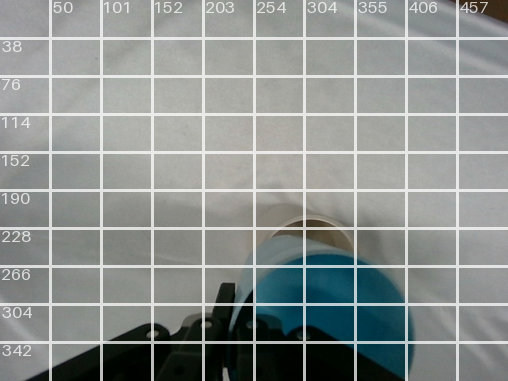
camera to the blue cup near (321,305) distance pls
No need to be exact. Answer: 194 mm
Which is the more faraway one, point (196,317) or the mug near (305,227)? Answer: The mug near (305,227)
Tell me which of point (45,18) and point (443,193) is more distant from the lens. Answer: Point (443,193)
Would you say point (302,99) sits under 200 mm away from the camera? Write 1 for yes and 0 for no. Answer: 0
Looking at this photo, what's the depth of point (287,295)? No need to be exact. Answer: 201 mm
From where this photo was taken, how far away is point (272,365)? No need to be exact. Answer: 88 mm
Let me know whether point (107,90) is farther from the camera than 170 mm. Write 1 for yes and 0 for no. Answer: 1
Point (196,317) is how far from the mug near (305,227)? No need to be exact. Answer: 208 mm
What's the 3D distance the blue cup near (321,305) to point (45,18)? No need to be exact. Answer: 342 mm
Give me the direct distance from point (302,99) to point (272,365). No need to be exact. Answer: 280 mm
